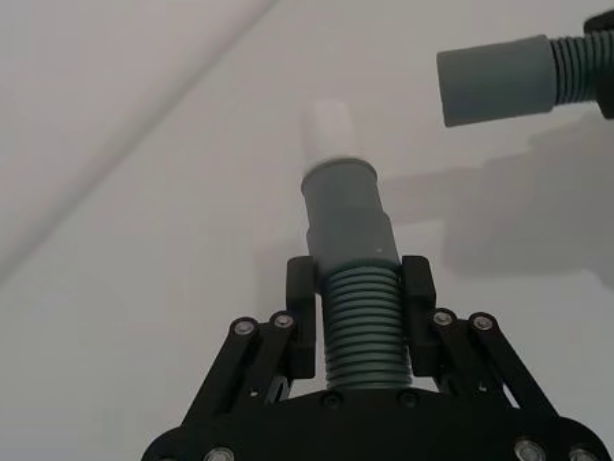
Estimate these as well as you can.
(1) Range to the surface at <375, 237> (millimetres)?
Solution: About 139mm
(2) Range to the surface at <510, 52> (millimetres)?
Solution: About 145mm
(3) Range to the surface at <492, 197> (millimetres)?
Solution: About 200mm
